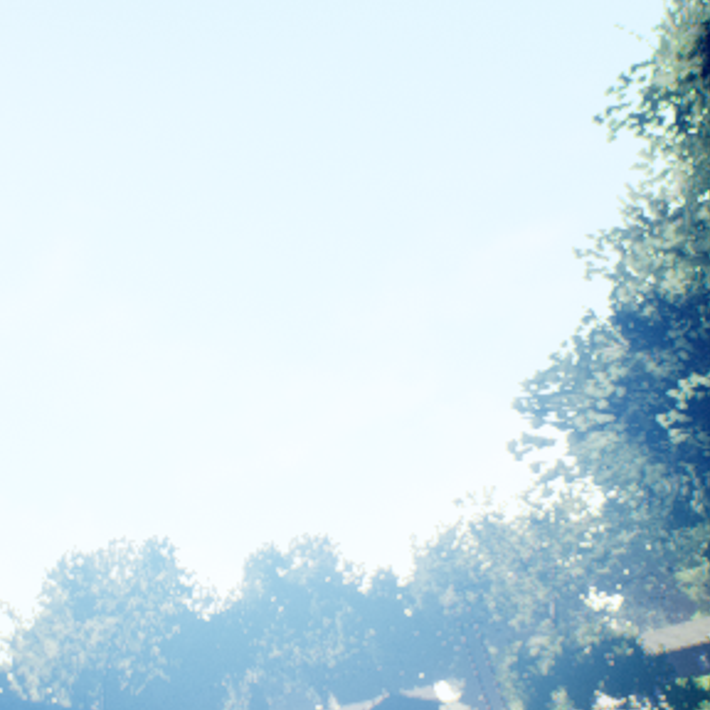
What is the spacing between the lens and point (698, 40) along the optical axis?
26593 millimetres

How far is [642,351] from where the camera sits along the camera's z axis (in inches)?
1087

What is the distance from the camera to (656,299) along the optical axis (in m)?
26.8

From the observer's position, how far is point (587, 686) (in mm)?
54011

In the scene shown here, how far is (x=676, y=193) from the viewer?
32781 mm

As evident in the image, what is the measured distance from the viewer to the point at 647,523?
3329cm

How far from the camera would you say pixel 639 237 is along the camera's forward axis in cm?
2875

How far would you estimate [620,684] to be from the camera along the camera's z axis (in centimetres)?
5469

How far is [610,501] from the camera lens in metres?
40.5
